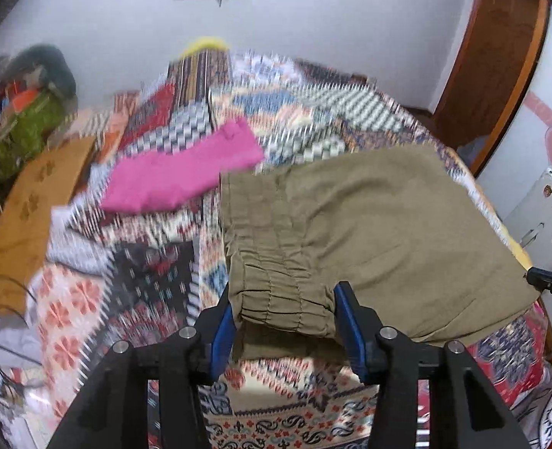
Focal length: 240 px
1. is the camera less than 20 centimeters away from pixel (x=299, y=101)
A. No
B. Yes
A
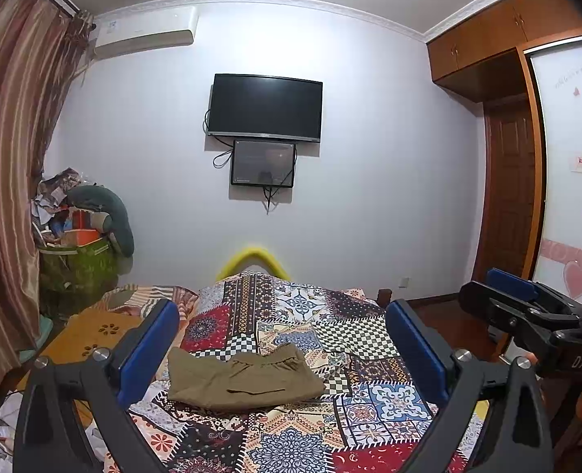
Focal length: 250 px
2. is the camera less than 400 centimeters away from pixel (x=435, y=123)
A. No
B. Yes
B
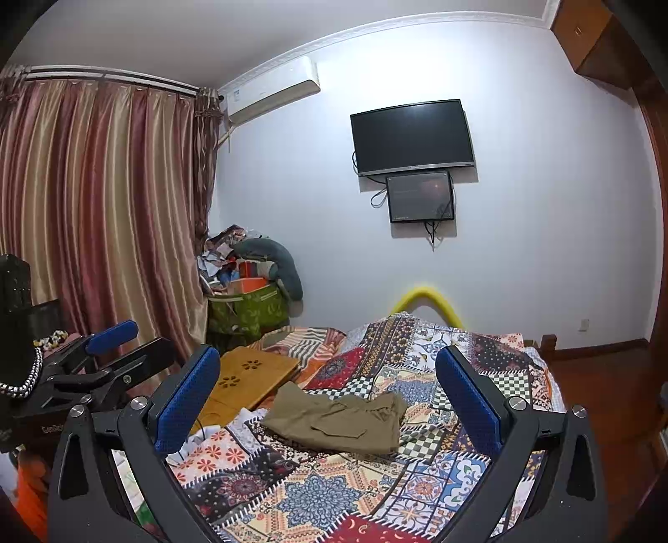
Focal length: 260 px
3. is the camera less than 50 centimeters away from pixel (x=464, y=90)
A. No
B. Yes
A
